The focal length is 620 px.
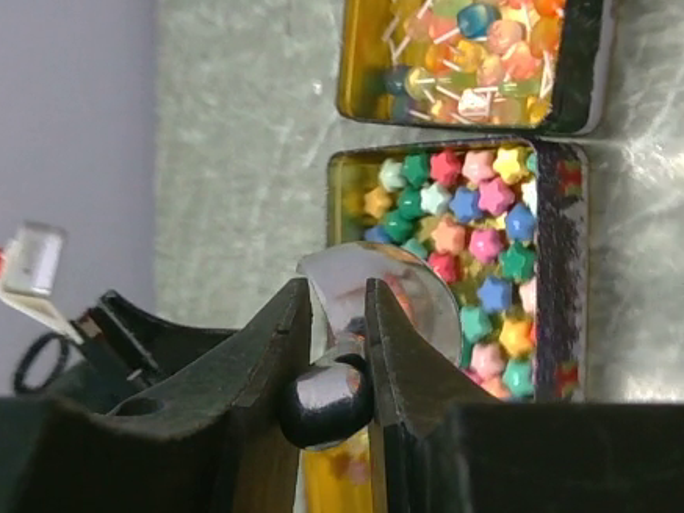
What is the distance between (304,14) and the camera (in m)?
0.530

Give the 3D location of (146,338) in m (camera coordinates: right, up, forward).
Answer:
(-0.110, -0.046, 0.351)

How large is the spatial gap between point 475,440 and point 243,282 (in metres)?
0.607

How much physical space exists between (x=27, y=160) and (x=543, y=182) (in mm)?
620

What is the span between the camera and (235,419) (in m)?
0.069

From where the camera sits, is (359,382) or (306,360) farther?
(306,360)

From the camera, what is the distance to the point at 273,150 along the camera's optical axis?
0.578 meters

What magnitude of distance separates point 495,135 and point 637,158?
0.078m

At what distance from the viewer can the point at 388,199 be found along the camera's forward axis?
1.472ft

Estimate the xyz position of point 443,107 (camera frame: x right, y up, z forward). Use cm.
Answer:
(6.8, 10.0, 40.5)

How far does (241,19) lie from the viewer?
606mm

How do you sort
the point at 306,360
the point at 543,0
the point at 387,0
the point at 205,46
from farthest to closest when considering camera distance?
the point at 205,46
the point at 387,0
the point at 543,0
the point at 306,360

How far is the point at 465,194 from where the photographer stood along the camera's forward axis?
0.387 metres

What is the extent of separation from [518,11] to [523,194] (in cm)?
11.1

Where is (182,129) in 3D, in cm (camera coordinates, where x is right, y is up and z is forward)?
(-18.6, 14.9, 71.3)

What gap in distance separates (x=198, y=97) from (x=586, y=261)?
0.485 meters

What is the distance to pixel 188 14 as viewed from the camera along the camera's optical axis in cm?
68.9

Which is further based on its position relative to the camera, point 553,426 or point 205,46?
point 205,46

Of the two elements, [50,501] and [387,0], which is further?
[387,0]

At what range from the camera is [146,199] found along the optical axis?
804 millimetres

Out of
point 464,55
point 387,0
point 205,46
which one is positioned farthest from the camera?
point 205,46

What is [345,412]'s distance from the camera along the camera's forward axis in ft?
0.320

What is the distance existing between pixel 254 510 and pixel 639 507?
51 millimetres
